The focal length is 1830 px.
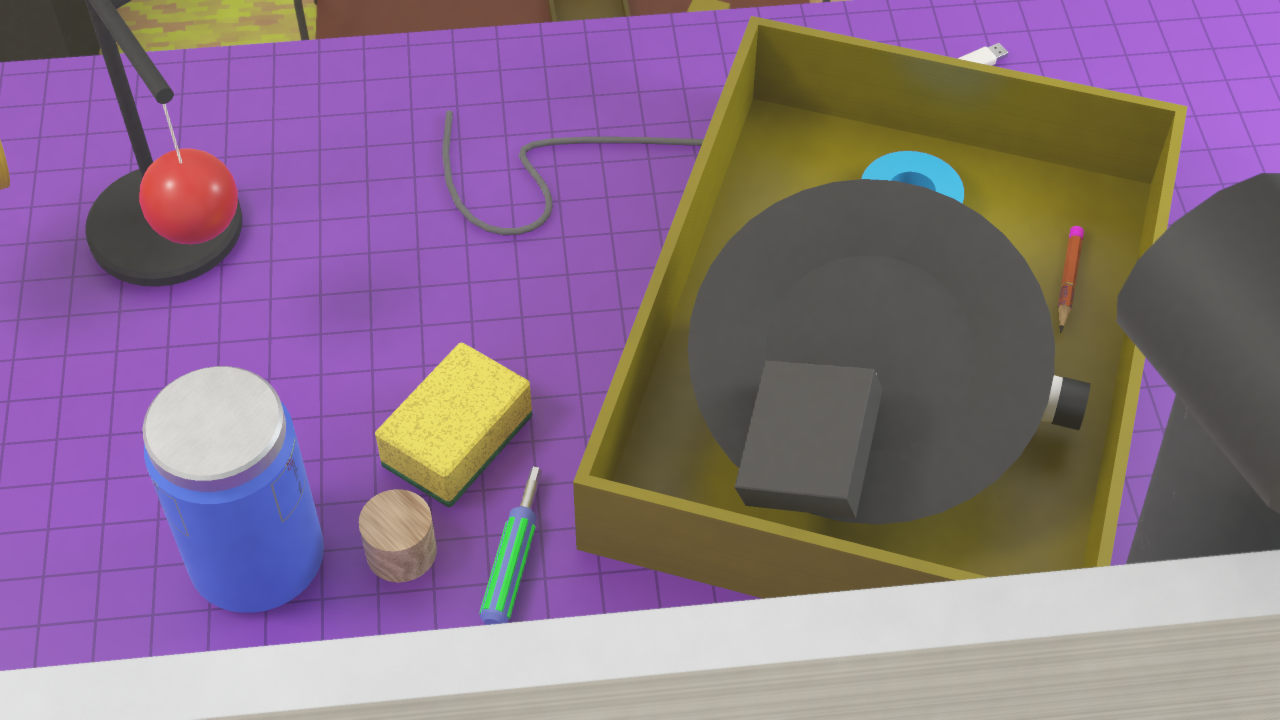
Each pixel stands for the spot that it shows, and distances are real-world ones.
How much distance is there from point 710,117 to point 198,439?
495 millimetres

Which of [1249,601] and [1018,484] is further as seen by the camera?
[1018,484]

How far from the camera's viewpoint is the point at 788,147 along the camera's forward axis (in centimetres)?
129.0

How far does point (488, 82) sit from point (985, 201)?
14.48 inches

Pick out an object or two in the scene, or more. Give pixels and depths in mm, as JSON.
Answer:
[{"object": "sponge", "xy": [454, 424], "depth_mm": 1107}, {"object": "ball", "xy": [188, 196], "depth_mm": 1058}]

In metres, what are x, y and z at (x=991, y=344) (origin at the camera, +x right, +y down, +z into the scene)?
(0.210, -0.009, 1.091)

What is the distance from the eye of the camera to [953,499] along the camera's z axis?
105.5 centimetres

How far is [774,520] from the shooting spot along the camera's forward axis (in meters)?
1.107

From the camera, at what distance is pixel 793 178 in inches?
50.11

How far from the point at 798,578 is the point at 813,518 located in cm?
6.8

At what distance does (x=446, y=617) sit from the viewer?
107.1 cm

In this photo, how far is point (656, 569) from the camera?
1.089 metres

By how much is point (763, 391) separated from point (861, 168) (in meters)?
0.277

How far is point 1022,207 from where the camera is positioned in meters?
1.257

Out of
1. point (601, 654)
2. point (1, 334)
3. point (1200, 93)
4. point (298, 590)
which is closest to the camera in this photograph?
point (601, 654)

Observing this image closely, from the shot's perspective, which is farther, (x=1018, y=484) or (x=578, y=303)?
(x=578, y=303)

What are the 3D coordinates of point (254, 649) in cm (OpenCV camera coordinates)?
(-10.6, 7.9, 50.2)

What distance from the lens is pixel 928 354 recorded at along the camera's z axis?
109.5 centimetres
